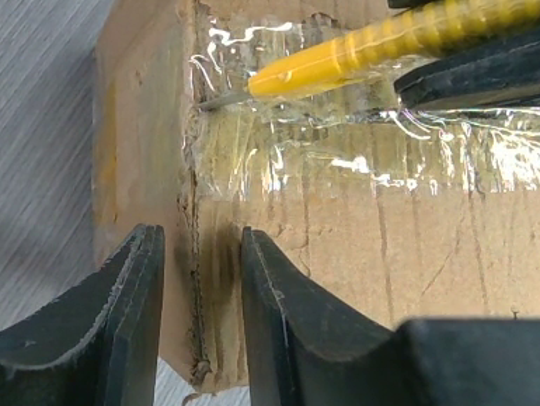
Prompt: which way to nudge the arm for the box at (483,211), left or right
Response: right

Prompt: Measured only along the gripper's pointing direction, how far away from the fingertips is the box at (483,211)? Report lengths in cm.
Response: about 2.1 cm

